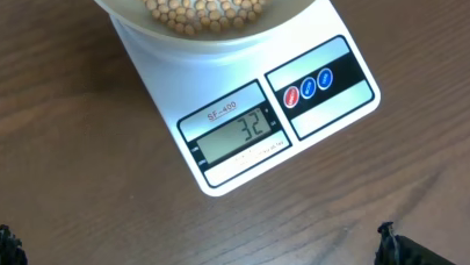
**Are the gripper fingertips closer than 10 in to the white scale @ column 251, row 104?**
yes

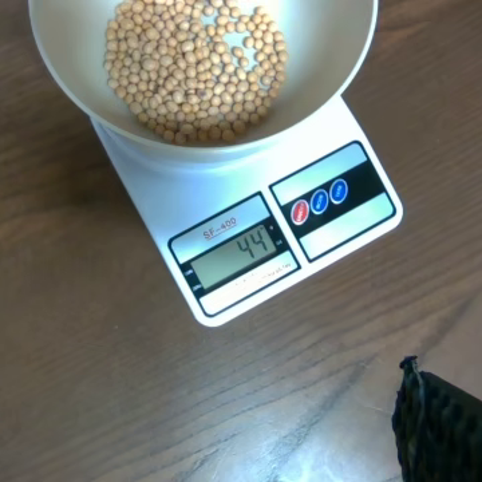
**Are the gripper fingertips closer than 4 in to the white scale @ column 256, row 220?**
no

